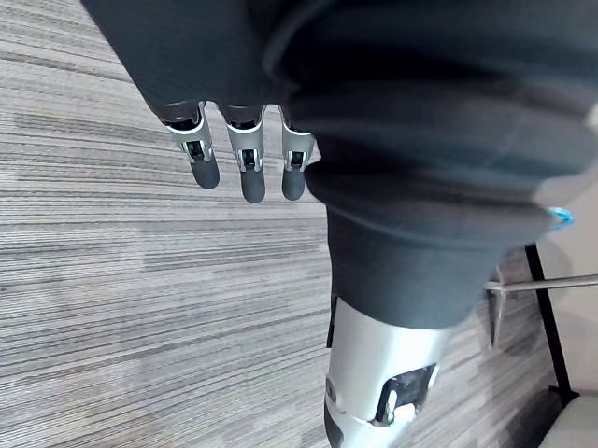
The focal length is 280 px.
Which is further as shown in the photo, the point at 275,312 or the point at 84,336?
the point at 275,312

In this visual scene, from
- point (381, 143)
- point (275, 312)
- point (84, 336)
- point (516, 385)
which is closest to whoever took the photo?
point (381, 143)

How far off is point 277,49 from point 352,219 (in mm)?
43

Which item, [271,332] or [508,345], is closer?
[271,332]

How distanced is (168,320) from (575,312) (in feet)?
5.763

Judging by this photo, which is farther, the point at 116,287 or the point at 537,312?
the point at 537,312

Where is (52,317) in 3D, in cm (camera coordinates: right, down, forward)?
(-35.0, 11.7, 39.0)

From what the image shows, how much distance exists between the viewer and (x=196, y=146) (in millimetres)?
138

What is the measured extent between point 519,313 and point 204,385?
1227 mm

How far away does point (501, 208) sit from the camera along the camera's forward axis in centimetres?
6.1

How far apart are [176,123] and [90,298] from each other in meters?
0.421

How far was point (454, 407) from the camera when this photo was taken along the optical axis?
0.835m

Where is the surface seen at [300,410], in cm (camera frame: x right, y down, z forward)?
(-1.2, 34.6, 55.4)

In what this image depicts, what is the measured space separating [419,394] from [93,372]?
1.584 ft

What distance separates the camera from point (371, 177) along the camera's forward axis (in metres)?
0.061

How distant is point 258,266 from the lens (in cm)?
55.8

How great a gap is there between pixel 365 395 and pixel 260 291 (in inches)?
18.80

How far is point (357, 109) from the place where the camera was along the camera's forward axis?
2.20 inches

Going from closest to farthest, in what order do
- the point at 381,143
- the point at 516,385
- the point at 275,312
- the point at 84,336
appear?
the point at 381,143 → the point at 84,336 → the point at 275,312 → the point at 516,385

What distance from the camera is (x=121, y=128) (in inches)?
18.27

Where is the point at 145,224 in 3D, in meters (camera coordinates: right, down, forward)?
(-0.265, -0.014, 0.467)

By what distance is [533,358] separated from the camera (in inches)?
45.06

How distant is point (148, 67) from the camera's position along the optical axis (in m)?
0.077
